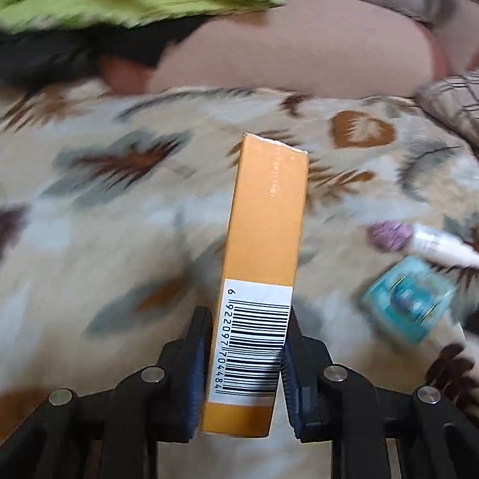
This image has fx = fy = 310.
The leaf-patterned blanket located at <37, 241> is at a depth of 20.8 centimetres.
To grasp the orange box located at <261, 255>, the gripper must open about 2.2 centimetres.
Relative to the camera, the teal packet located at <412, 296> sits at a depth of 20.6 centimetres.
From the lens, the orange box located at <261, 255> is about 9.6 centimetres away.
